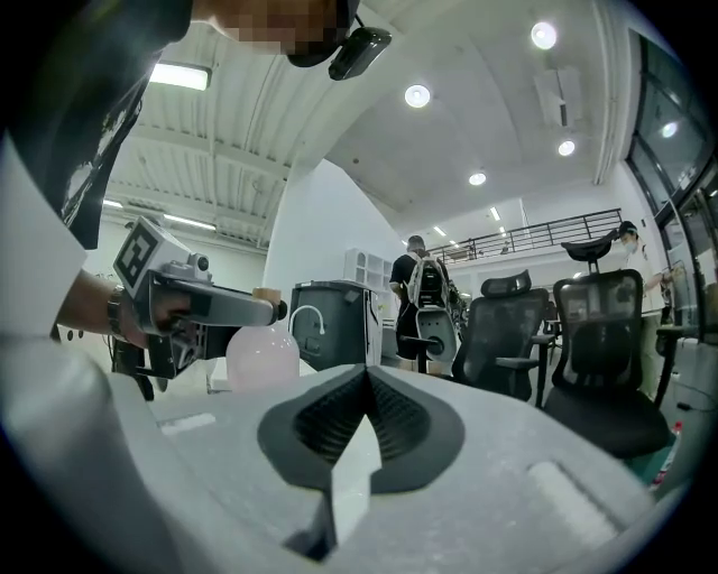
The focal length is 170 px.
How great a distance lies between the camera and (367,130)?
4079mm

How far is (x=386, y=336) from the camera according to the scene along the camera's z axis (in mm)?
3160

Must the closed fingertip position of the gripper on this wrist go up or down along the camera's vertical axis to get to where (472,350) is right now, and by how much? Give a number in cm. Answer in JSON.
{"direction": "down", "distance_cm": 42.4}

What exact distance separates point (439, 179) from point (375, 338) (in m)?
6.645

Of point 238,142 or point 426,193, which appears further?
point 426,193

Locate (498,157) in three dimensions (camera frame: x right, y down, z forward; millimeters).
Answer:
(4477, -4055, 3855)

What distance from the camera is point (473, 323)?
3.520ft

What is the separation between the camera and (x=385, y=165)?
17.666ft

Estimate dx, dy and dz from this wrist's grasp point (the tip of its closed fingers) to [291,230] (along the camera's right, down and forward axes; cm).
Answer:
(-74.3, -57.7, 153.3)

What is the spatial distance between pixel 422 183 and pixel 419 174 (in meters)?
0.502

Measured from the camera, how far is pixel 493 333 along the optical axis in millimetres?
909

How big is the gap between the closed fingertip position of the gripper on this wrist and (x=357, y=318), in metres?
1.366

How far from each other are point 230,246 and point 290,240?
4.046 m

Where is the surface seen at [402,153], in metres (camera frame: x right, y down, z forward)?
(1.319, -4.273, 4.761)

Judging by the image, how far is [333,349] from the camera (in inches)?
51.00

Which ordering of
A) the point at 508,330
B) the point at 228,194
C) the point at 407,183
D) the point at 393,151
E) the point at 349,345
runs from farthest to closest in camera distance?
the point at 407,183 > the point at 393,151 > the point at 228,194 > the point at 349,345 > the point at 508,330

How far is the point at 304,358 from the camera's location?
1.395 m

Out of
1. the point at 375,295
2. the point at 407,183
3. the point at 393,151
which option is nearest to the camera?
the point at 375,295

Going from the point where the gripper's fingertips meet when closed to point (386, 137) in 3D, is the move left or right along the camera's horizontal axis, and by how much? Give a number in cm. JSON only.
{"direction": "right", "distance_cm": 74.2}

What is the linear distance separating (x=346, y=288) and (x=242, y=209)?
345.5 centimetres

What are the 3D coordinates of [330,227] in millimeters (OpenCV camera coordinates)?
(-601, -992, 3005)

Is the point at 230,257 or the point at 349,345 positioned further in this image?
the point at 230,257

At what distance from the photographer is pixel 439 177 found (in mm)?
5522

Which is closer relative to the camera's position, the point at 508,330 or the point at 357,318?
the point at 508,330

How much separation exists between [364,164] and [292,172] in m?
4.745

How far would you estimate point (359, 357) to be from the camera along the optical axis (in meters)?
1.388

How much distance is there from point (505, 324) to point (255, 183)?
3766mm
